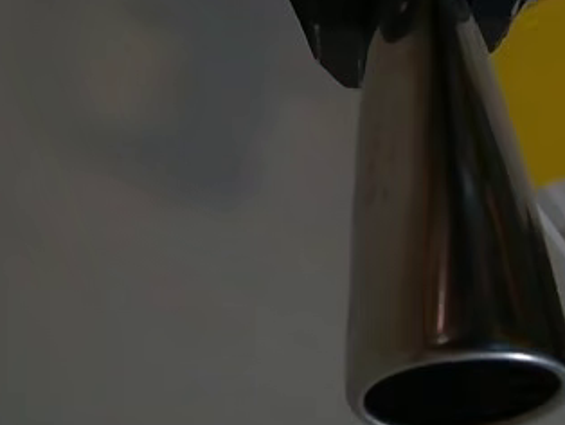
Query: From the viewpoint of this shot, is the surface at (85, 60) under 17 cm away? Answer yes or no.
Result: no
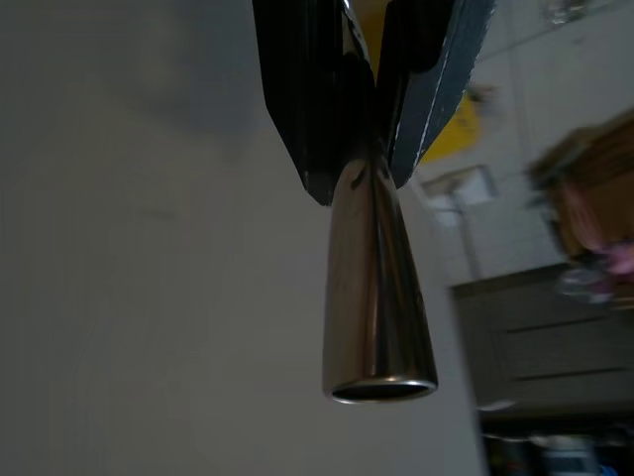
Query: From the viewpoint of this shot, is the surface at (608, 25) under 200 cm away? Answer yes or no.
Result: yes
